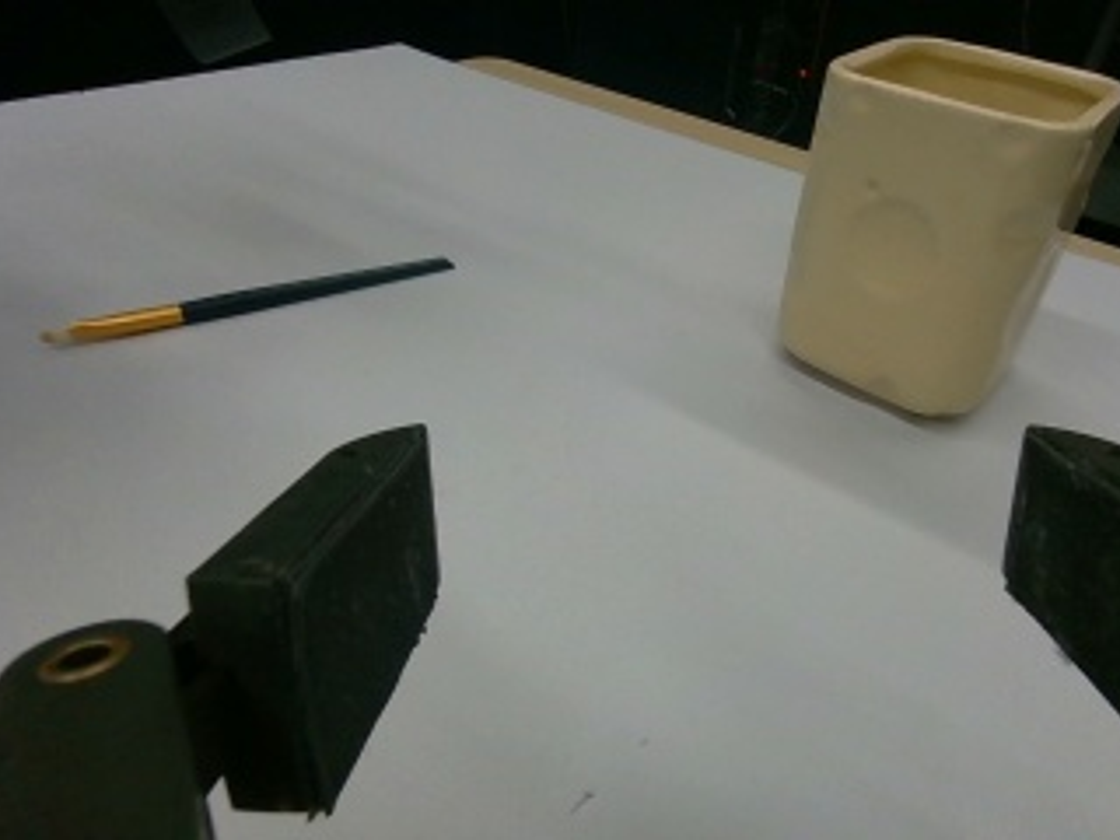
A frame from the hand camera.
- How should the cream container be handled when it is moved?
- It should be gripped gently but securely and set down softly, as it may chip or break if dropped.
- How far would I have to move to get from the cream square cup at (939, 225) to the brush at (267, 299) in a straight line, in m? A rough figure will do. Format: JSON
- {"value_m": 0.25}
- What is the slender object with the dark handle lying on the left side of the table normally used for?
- It is normally used for applying paint or a similar substance.
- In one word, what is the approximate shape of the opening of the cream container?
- Square
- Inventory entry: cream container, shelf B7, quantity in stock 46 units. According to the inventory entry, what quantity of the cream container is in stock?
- 46 units
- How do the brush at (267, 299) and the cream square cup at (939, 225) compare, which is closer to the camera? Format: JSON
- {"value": "cream square cup"}
